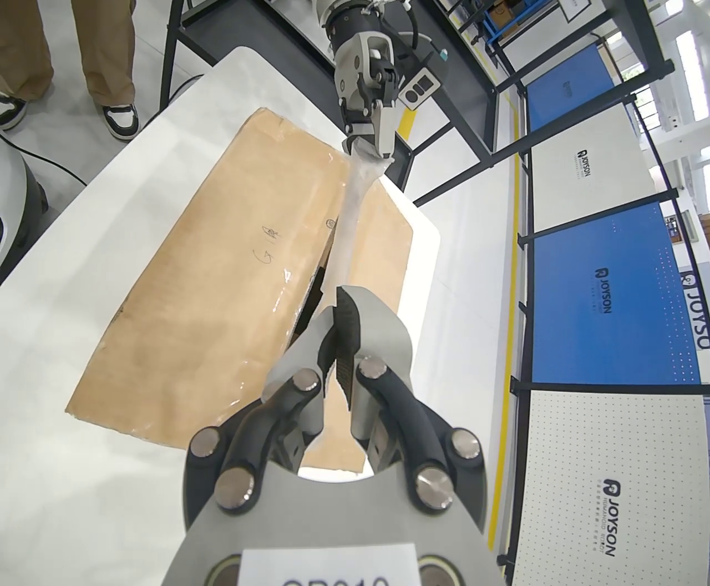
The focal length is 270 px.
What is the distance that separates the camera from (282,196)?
0.257 metres

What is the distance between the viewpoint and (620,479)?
136.1 cm

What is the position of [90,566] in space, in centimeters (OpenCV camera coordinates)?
(-26.2, 28.3, 25.0)

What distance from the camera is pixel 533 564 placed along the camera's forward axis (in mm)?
1455

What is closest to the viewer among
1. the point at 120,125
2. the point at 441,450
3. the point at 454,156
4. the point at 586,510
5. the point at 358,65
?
the point at 441,450

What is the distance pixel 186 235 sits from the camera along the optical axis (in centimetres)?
21.0

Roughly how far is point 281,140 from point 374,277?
17.6 cm

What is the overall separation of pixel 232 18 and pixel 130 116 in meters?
0.450

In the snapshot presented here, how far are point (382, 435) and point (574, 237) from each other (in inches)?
113.76

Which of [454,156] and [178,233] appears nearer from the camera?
[178,233]

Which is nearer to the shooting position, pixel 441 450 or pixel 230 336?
pixel 441 450

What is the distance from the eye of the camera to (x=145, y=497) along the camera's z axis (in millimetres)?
290

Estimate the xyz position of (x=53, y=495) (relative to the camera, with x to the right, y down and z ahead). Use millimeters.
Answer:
(-291, 203, 247)

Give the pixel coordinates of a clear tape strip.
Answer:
[349,222]

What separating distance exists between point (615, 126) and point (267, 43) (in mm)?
3117

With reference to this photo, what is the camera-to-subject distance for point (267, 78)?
477mm

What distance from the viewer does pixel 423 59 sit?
0.307 meters

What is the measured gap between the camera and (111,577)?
257 millimetres
